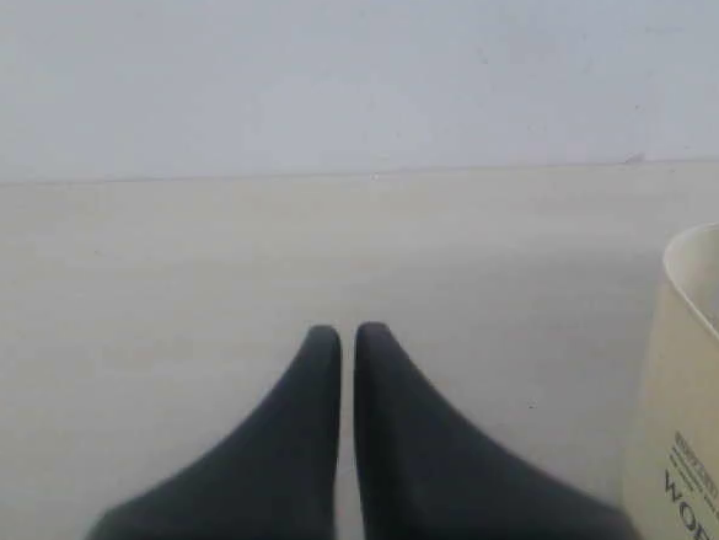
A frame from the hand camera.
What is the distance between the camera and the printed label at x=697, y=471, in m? 0.241
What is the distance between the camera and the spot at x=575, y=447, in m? 0.359
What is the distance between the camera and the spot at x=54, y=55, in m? 0.595
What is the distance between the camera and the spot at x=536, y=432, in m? 0.367
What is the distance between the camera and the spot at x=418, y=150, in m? 0.680
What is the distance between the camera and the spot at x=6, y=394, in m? 0.403
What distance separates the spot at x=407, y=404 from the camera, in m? 0.087
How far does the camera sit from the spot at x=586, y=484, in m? 0.338
